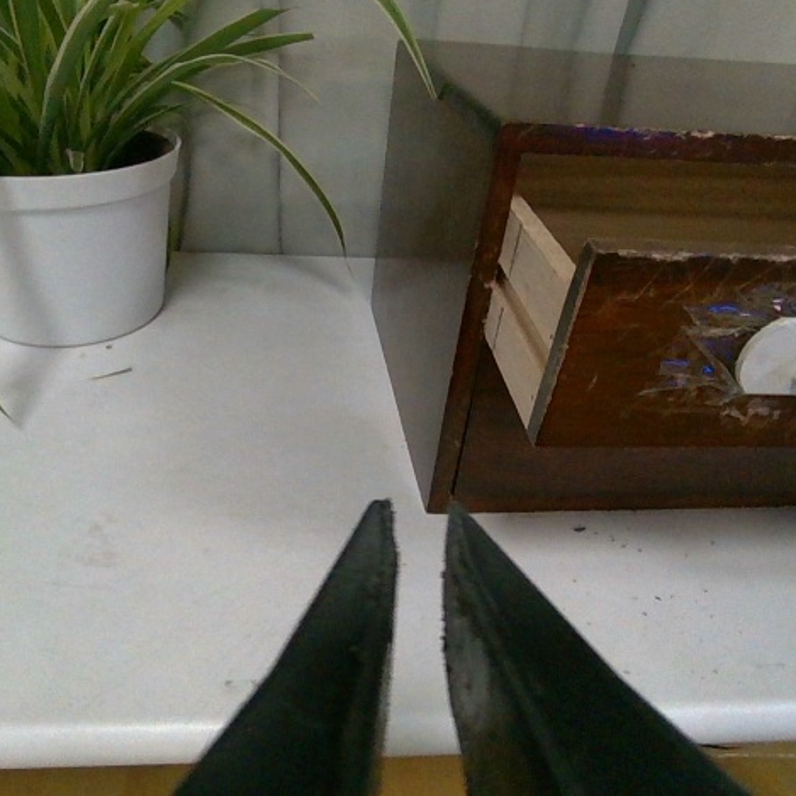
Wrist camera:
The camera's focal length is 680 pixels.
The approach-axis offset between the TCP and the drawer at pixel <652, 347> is 4.8 in.
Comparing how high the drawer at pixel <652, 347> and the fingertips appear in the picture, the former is higher.
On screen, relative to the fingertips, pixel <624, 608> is lower.
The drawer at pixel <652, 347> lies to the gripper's right.
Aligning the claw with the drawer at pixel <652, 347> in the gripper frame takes 3.6 in to the right and 1.2 in down.
